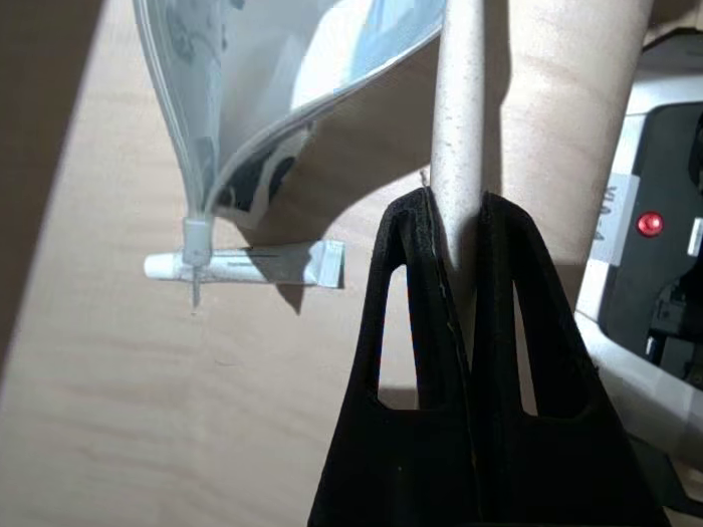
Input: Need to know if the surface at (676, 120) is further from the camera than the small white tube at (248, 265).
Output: yes
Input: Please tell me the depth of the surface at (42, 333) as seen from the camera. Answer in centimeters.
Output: 26.7 centimeters from the camera.
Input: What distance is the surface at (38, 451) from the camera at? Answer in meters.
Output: Around 0.266 meters.
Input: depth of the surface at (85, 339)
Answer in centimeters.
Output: The surface at (85, 339) sits about 26.3 centimeters away.
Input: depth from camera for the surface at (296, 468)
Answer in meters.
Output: 0.243 meters from the camera.
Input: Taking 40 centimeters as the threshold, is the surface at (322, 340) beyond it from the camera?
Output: no
